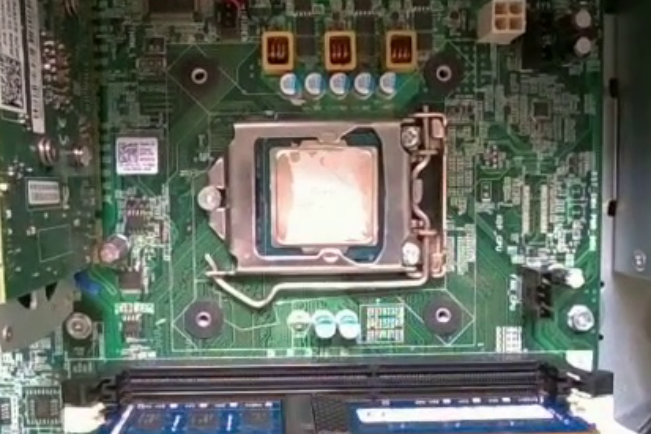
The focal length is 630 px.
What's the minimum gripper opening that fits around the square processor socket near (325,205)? ~3.1 centimetres
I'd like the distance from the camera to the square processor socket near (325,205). ~18.9 centimetres
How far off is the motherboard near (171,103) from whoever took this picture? ~19.2 centimetres
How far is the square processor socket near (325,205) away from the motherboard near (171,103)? ~5.7 centimetres
